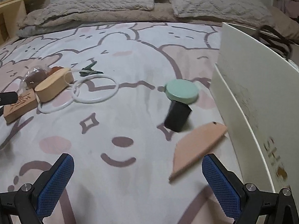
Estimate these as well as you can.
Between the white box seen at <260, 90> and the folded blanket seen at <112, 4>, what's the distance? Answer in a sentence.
The white box seen at <260, 90> and the folded blanket seen at <112, 4> are 0.767 meters apart.
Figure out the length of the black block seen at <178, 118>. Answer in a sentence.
A ruler laid along the black block seen at <178, 118> would read about 0.035 meters.
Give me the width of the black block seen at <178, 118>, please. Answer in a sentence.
The black block seen at <178, 118> is approximately 0.024 meters in width.
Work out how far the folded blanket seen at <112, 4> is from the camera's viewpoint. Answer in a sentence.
The image puts the folded blanket seen at <112, 4> at a depth of 0.615 meters.
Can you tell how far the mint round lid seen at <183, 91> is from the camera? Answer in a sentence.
The mint round lid seen at <183, 91> has a depth from the camera of 0.214 meters.
